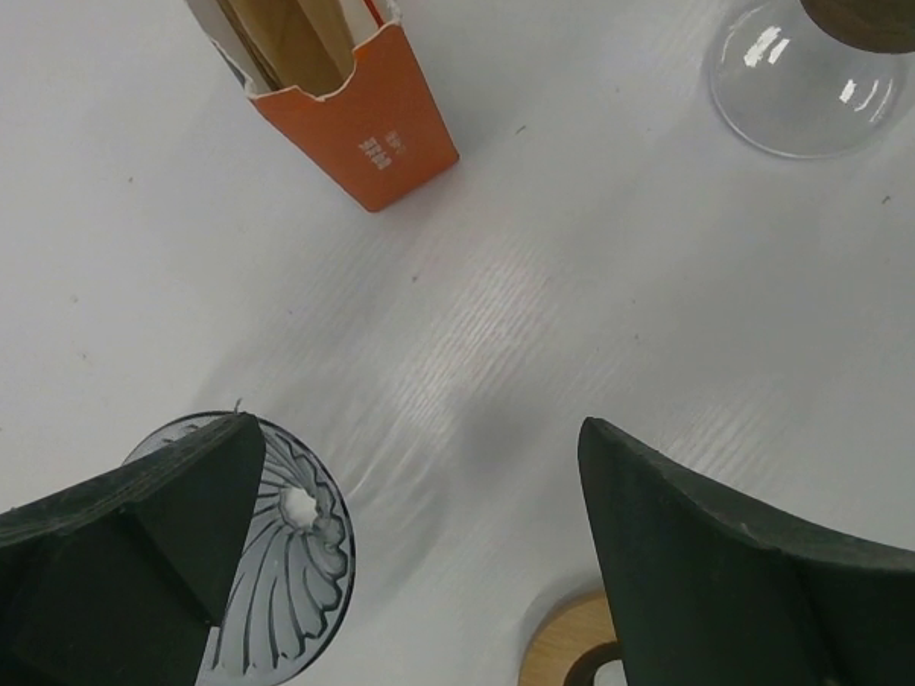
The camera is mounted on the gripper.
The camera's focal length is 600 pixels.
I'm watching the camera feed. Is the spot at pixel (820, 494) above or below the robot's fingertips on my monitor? Below.
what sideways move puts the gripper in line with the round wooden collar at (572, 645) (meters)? Right by 0.066 m.
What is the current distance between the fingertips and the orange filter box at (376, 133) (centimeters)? 12.9 cm.
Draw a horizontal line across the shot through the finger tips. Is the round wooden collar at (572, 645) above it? No.
